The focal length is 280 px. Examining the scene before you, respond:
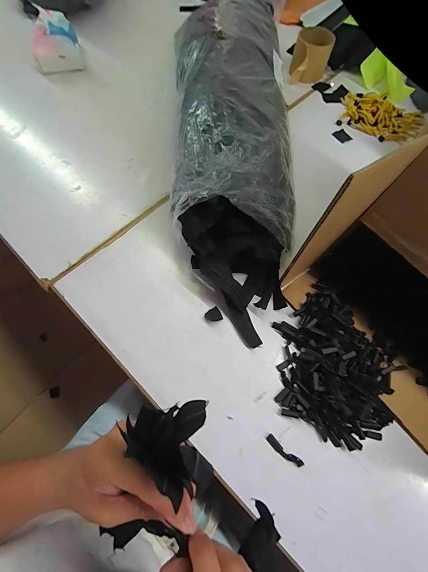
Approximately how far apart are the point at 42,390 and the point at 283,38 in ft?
4.713

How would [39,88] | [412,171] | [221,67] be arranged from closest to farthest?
[412,171] < [221,67] < [39,88]

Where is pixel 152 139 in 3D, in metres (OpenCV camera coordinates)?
(-0.127, -0.302, 0.574)

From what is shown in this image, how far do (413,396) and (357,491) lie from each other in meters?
0.155

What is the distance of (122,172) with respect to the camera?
21.46 inches

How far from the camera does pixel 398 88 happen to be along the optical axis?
2.216 ft

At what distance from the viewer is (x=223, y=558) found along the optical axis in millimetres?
179

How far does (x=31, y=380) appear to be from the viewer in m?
1.152

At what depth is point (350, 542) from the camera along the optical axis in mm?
338

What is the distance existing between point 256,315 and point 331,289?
0.123 meters

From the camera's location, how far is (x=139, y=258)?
1.551 feet

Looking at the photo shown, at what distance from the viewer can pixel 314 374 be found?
1.267ft

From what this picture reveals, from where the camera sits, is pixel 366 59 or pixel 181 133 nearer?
pixel 181 133

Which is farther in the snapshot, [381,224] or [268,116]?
[268,116]

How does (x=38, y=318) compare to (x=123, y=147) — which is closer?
(x=123, y=147)

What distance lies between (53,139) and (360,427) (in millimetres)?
754

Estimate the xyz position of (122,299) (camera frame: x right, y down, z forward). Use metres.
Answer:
(-0.147, 0.021, 0.444)

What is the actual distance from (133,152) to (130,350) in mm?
397

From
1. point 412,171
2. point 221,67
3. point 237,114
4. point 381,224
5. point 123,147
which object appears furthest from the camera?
point 123,147

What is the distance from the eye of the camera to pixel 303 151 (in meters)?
0.587

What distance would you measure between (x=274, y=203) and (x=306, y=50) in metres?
0.474

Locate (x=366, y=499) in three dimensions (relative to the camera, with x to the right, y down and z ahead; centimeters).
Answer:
(19.4, 27.1, 35.3)

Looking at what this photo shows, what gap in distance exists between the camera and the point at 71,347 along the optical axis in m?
1.190
